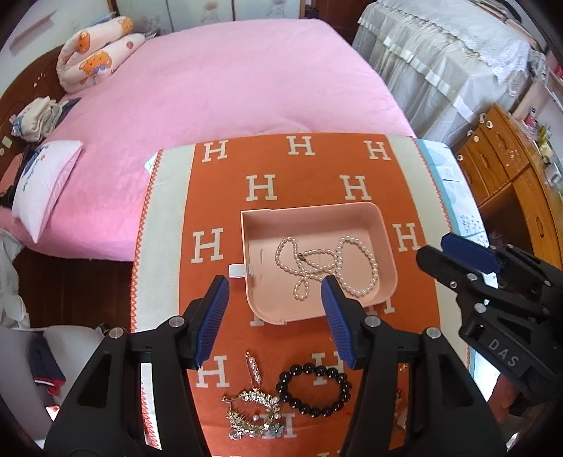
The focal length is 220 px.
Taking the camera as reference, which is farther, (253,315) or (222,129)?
(222,129)

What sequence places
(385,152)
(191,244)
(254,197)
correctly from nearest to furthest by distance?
1. (191,244)
2. (254,197)
3. (385,152)

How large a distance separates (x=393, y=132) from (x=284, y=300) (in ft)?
1.974

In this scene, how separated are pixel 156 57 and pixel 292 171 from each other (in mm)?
1289

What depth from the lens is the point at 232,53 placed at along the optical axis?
797 millimetres

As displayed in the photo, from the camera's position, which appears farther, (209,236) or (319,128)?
(319,128)

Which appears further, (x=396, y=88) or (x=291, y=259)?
(x=396, y=88)

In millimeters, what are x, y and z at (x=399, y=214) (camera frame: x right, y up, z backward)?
(199, 11, -309)

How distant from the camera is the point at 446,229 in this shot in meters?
0.297

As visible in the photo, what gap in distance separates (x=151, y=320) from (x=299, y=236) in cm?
23.9

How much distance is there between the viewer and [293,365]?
0.727ft

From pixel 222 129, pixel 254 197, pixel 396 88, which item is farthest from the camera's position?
pixel 396 88

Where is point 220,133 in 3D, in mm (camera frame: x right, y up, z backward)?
(-154, 243, -547)

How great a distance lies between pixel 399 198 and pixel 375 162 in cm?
8.0

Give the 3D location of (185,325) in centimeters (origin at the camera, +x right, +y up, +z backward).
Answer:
(-3.6, -4.2, -7.4)

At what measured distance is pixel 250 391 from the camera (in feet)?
0.676

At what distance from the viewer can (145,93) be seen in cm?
67.3

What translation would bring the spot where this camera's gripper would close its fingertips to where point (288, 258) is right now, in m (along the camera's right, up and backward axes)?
(0.015, -0.013, -0.148)

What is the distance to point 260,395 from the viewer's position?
0.667 feet

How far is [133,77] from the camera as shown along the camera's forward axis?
30.43 inches

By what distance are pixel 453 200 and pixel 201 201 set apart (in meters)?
0.468

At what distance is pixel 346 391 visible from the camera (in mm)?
201

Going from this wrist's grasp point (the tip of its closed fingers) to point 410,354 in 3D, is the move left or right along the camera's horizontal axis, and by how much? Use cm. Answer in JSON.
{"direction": "right", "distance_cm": 5.1}

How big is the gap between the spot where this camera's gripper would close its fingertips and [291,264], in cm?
14.7

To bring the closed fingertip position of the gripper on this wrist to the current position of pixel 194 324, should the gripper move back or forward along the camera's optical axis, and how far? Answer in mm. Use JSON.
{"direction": "back", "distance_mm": 54}

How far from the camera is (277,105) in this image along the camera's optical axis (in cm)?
59.8

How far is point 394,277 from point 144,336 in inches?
9.85
